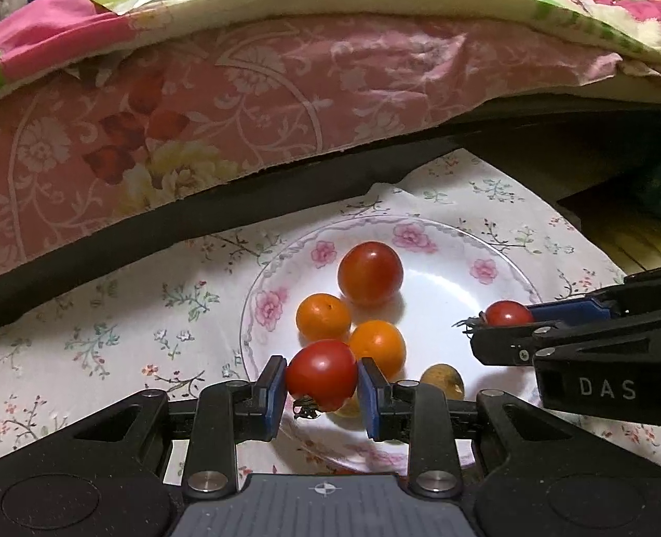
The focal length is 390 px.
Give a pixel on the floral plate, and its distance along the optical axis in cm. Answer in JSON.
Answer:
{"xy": [508, 268], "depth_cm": 24.1}

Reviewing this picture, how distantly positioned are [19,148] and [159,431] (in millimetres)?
244

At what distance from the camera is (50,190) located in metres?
0.219

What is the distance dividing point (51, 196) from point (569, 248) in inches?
16.37

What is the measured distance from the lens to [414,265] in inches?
10.73

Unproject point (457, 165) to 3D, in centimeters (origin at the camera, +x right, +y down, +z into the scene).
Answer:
(12.7, -10.3, 36.4)

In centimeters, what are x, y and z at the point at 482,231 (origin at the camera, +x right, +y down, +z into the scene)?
(13.0, -3.2, 31.4)

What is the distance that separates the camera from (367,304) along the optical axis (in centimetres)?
24.0

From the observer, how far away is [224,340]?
0.780 ft

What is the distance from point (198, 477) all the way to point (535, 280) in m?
0.277

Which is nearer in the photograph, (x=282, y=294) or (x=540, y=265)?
(x=282, y=294)

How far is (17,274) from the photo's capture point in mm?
231

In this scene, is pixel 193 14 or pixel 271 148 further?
pixel 271 148

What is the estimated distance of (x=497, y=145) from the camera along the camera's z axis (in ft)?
1.314

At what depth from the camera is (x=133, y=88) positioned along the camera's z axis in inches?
8.75

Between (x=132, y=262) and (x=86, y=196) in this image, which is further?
(x=132, y=262)

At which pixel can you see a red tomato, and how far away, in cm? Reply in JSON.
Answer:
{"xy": [322, 375], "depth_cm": 13.6}

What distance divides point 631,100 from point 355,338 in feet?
2.351

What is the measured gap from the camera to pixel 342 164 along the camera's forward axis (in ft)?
1.046
